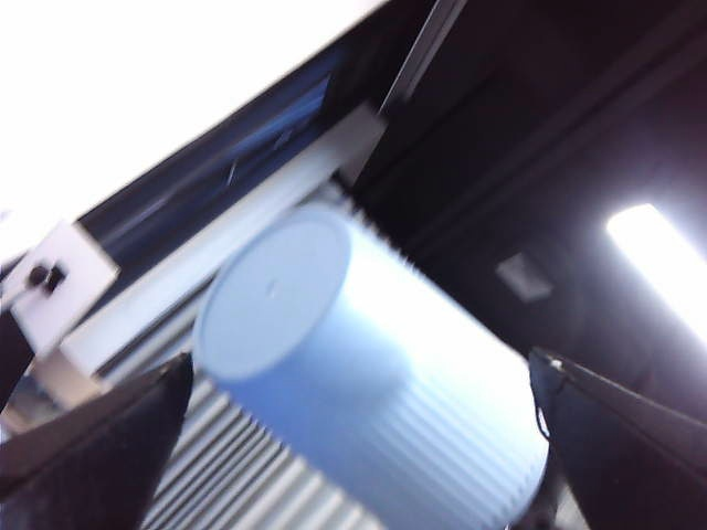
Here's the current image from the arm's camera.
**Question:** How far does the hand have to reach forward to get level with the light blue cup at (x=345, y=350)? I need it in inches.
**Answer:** Approx. 0.4 inches

